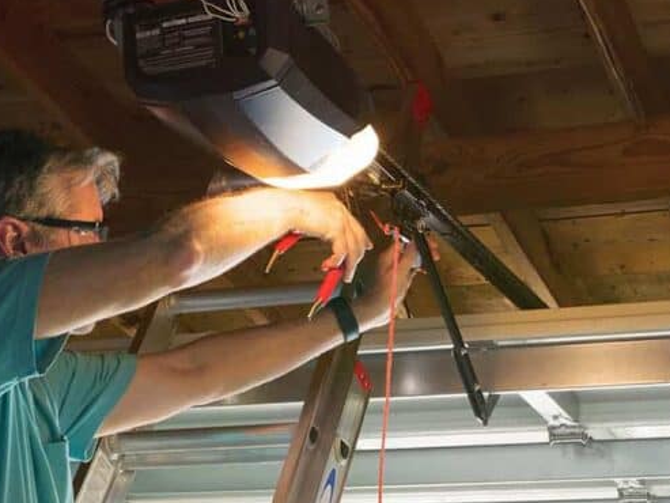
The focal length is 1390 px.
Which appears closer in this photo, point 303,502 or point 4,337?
point 4,337

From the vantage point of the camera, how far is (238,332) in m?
2.36

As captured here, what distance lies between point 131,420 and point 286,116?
2.48 feet

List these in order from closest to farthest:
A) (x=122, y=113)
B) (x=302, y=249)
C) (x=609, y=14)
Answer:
(x=609, y=14) < (x=122, y=113) < (x=302, y=249)

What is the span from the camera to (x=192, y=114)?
175 centimetres

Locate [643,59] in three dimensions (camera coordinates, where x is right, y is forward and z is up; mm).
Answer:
(632, 2836, 394)

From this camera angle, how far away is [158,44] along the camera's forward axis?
1731 millimetres

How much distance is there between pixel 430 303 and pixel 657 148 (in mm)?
1525

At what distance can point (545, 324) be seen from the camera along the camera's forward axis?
280 centimetres

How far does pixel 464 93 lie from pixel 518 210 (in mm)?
310

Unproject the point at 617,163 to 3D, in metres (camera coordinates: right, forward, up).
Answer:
(0.58, 2.81, 0.18)

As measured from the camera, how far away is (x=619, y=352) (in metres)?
2.76

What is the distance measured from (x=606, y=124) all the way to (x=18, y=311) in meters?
1.54

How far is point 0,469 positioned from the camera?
5.95 feet

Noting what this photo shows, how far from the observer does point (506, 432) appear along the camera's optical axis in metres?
3.24

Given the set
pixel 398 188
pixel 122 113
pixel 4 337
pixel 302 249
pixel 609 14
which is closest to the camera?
pixel 4 337

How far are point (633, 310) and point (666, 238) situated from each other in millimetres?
1090

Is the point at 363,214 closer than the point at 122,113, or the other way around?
the point at 363,214

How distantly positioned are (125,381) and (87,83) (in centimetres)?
119

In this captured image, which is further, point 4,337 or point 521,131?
point 521,131

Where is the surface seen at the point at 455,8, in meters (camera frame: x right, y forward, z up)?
(0.27, 3.07, 0.53)

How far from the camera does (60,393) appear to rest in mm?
2112

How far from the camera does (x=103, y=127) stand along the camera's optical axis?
3.24 m
